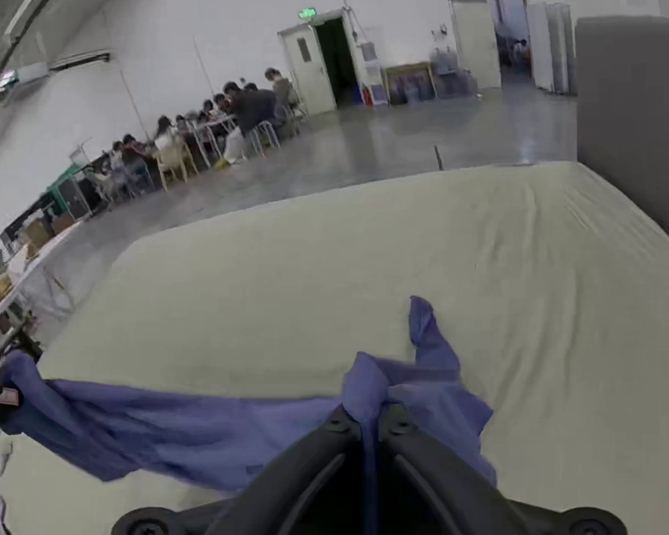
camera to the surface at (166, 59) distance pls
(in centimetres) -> 577 cm
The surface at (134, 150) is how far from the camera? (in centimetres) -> 473 cm
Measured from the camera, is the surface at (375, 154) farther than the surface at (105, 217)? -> no
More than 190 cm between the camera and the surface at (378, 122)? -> yes
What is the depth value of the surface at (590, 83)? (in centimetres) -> 60 cm
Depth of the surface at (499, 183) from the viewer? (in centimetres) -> 81 cm
